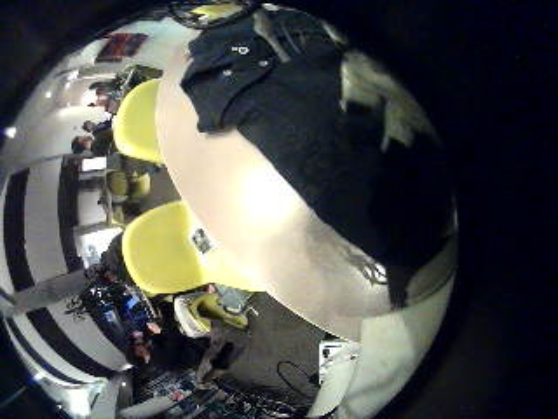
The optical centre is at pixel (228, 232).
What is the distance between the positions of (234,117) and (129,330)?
2.016 m

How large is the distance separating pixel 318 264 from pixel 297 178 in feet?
0.230

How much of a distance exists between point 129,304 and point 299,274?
1919 millimetres

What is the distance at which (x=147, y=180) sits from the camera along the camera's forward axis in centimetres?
219.9

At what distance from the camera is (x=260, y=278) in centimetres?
13.2

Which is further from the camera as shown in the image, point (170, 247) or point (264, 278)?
point (170, 247)

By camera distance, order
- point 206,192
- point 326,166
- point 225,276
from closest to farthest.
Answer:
1. point 326,166
2. point 206,192
3. point 225,276

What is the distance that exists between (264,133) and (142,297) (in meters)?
1.651

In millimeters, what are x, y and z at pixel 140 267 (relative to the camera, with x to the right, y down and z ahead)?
(-431, 177, 562)

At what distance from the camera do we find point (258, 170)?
109 millimetres

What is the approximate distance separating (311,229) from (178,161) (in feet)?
0.668

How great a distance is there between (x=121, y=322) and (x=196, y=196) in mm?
1901

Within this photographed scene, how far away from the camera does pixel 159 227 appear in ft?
2.069

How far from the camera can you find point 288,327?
96.1cm

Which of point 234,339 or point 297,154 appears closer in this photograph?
point 297,154

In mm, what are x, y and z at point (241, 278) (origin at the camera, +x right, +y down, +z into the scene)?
(64, 208, 568)

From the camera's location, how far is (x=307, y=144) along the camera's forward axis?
0.066 metres

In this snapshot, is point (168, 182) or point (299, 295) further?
point (168, 182)

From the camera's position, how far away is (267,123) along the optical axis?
0.082m

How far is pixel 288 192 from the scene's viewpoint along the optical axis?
0.098 metres

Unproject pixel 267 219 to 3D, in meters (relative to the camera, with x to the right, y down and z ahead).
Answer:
(0.037, -0.012, 0.115)

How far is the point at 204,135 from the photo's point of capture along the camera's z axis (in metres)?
0.140

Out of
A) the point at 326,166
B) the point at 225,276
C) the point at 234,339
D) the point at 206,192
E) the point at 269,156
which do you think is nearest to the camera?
the point at 326,166
